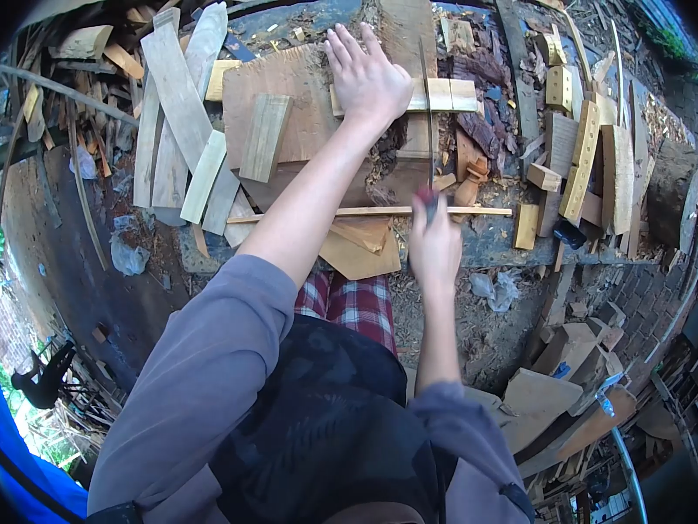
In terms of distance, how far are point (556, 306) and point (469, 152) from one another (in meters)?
1.348

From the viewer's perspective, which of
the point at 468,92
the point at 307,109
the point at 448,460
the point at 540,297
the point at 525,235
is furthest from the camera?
the point at 540,297

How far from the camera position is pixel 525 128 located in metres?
0.441

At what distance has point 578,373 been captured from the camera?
46.66 inches

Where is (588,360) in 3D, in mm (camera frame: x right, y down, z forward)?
(1546, 624, 1113)

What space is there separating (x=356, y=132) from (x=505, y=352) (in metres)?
1.868

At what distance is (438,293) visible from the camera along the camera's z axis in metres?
0.334

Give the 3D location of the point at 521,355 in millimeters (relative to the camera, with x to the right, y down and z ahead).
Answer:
(1296, 696, 1616)

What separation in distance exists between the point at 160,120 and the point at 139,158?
11.2 cm

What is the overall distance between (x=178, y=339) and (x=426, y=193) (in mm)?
326

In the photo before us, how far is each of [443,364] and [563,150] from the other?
531mm

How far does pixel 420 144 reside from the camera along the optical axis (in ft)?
1.150

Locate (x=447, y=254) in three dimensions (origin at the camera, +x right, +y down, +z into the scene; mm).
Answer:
(128, -10, 333)

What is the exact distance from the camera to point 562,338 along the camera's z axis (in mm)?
1130

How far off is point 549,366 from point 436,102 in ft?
5.325

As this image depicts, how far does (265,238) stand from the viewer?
0.742ft

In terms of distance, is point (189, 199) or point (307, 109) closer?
point (307, 109)

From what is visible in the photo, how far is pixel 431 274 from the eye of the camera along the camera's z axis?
1.093ft

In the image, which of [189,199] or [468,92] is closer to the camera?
[468,92]

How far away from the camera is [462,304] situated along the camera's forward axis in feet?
4.581

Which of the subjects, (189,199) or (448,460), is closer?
(448,460)

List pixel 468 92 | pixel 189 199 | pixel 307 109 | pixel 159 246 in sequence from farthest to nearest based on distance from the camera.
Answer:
pixel 159 246, pixel 189 199, pixel 307 109, pixel 468 92

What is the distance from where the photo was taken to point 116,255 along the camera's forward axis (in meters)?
1.248
